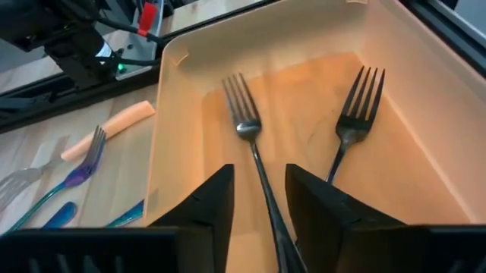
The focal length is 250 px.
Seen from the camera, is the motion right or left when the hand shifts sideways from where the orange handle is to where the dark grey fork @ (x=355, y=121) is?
right
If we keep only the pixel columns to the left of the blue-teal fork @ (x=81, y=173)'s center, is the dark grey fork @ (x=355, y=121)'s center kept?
no
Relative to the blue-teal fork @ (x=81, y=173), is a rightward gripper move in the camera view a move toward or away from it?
away from
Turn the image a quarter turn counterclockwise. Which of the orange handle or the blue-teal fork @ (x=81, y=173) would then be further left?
the orange handle
